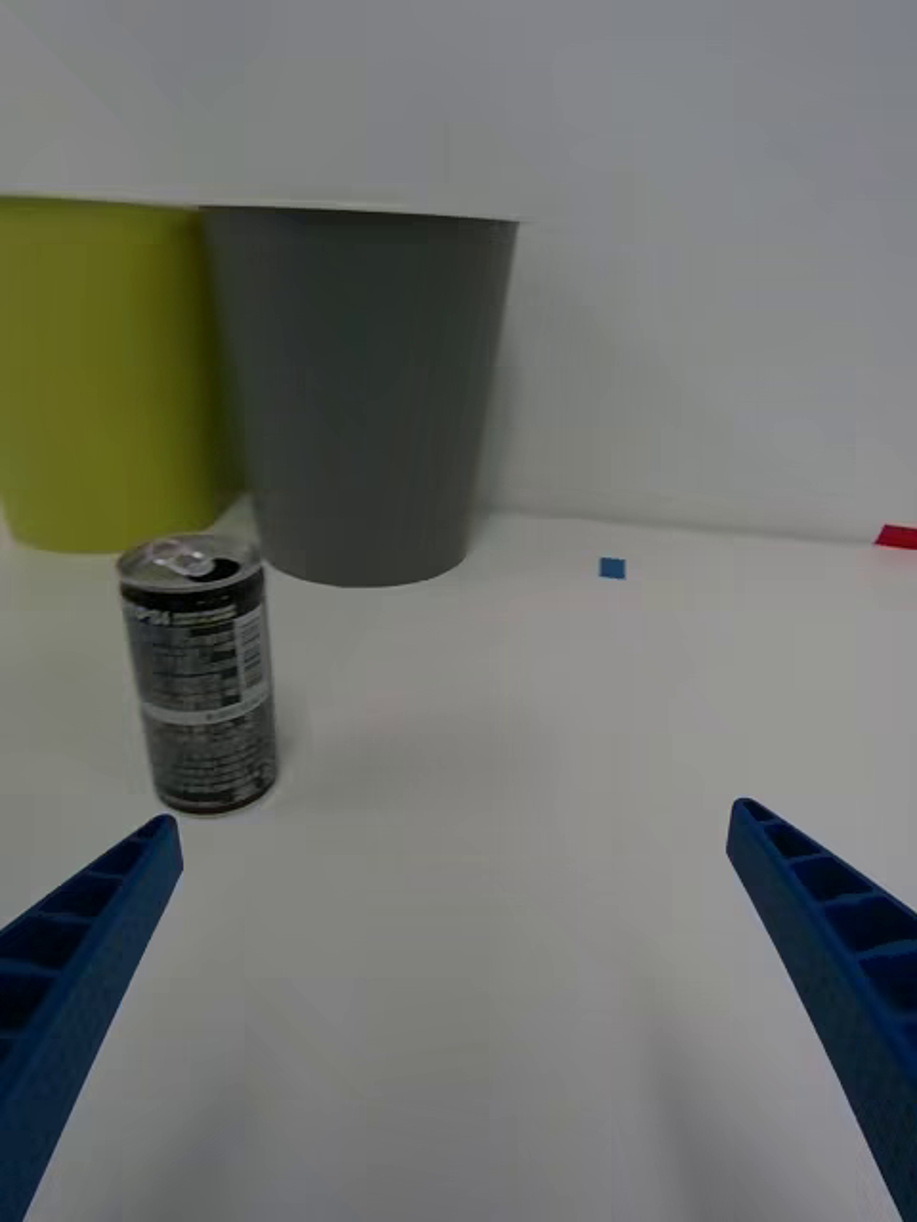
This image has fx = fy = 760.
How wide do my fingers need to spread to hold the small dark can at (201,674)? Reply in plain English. About 5.0 centimetres, judging by the image.
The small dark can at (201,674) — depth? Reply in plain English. Roughly 27.2 centimetres from the viewpoint.
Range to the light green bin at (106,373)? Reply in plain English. Maybe 48.5 centimetres.
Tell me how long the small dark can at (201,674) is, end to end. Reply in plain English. Probably 11.2 centimetres.
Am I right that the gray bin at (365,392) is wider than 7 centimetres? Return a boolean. True
